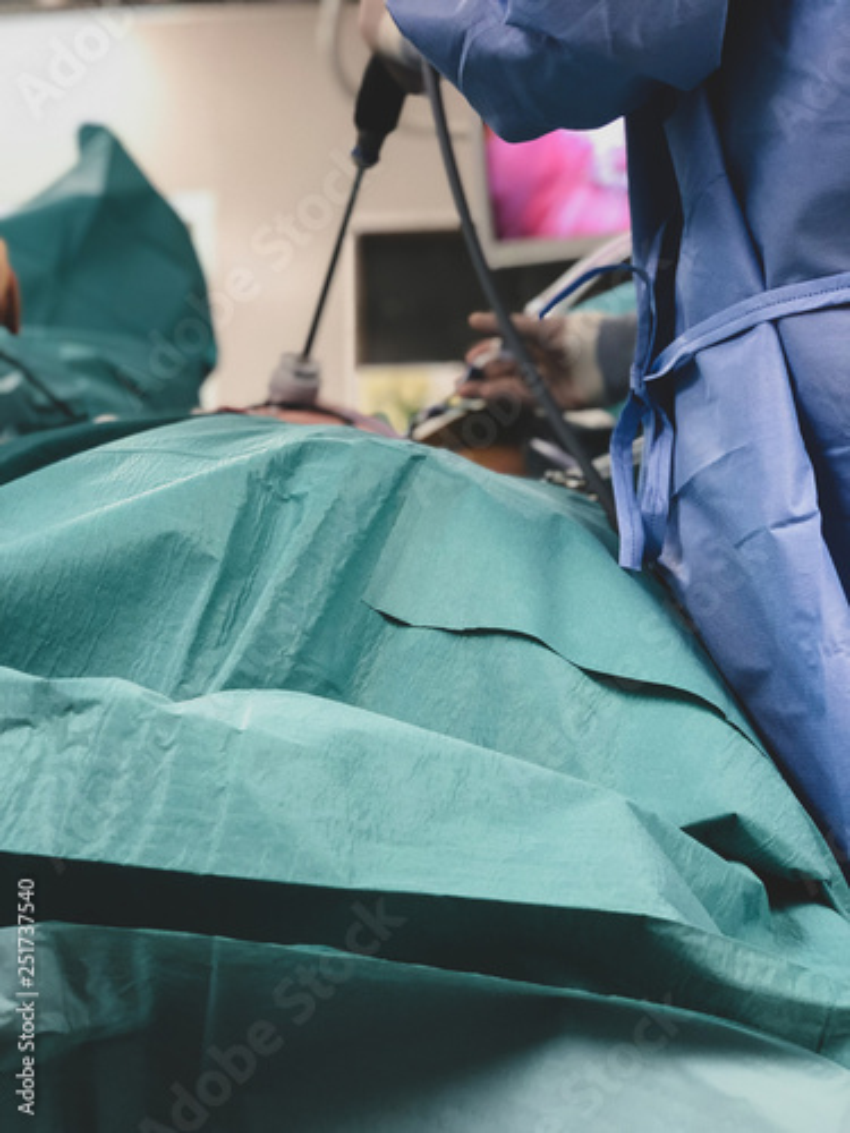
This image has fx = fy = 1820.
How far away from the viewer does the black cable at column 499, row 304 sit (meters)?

1.564 m

